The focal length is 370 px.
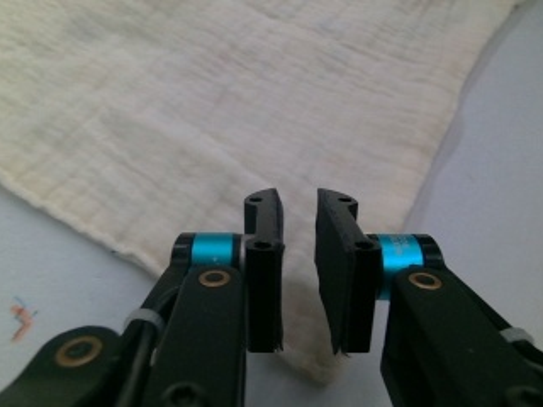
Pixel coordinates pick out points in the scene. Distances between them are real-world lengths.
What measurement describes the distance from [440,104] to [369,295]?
12.7 cm

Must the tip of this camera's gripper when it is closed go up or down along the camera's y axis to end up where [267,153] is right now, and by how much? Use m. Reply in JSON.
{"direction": "up", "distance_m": 0.027}

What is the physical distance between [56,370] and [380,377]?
90 mm

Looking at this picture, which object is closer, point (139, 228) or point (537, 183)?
point (139, 228)

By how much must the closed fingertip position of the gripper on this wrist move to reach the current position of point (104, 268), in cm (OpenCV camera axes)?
(-6.1, 1.4, 0.5)

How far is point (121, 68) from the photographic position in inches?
6.52

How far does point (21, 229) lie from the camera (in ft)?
0.405

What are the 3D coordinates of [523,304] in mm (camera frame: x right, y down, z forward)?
(84, 34, 125)

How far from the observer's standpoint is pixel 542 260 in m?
0.134

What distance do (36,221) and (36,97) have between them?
0.202ft

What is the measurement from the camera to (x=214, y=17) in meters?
0.189

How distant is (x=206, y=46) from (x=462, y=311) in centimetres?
16.2

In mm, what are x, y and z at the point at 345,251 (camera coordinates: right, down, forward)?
(15, 10, 76)

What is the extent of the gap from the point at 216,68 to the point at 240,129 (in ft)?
0.125

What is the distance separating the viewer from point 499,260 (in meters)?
0.132

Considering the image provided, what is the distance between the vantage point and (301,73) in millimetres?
172

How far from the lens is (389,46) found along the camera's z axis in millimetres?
188

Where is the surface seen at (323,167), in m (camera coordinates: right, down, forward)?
(0.020, -0.014, 0.146)

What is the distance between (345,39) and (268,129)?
73 millimetres

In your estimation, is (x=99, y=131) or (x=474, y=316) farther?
(x=99, y=131)

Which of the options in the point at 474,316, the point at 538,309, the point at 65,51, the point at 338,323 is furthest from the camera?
the point at 65,51

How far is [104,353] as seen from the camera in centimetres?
5.3

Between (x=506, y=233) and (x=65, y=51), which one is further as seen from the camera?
(x=65, y=51)

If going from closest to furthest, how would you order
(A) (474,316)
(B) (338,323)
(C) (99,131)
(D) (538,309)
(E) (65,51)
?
1. (A) (474,316)
2. (B) (338,323)
3. (D) (538,309)
4. (C) (99,131)
5. (E) (65,51)

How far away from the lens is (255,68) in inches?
6.76

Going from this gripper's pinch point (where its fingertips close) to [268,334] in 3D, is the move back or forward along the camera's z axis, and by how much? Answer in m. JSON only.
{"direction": "back", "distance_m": 0.038}

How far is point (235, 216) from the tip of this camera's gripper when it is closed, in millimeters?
27
